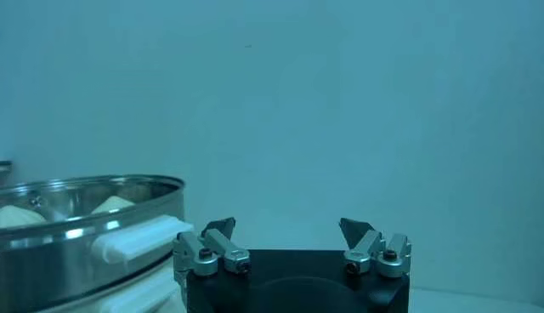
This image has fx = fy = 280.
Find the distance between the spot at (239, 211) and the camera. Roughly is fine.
I'd say 53 centimetres.
